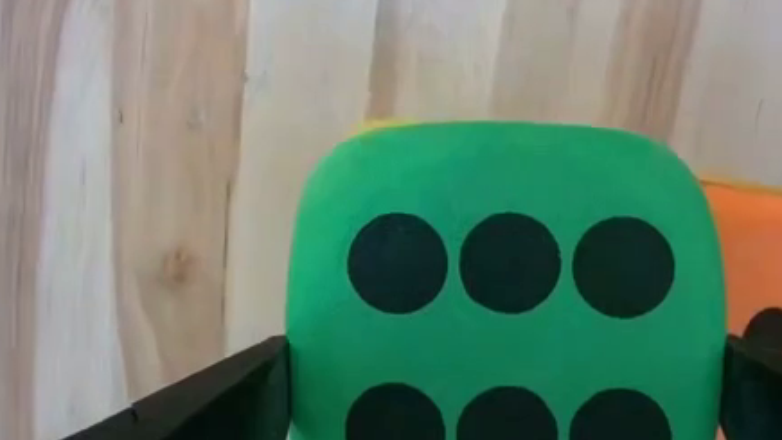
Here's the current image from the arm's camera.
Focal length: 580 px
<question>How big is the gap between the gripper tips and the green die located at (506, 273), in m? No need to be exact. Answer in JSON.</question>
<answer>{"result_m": 0.02}</answer>
